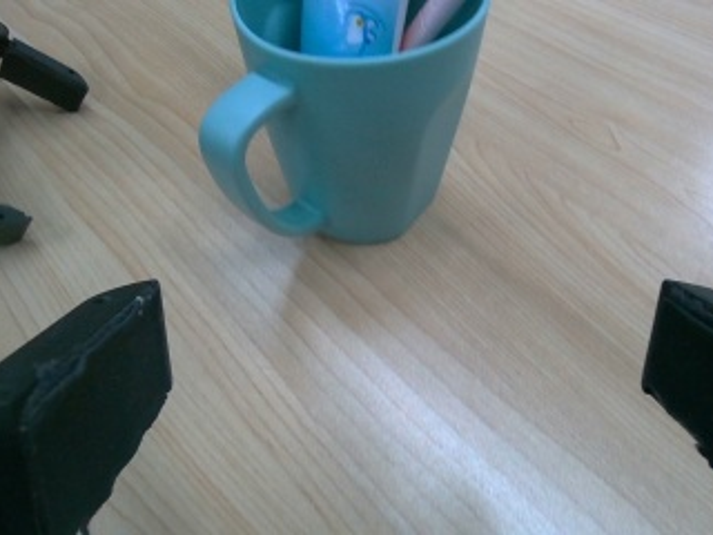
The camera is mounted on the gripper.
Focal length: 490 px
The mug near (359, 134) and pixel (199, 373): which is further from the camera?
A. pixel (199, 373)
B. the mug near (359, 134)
A. pixel (199, 373)
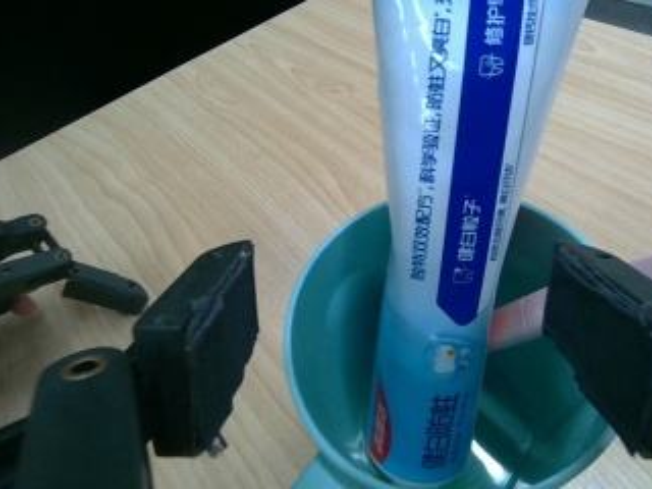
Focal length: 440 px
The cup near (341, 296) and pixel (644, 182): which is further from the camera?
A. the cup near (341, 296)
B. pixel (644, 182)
B. pixel (644, 182)
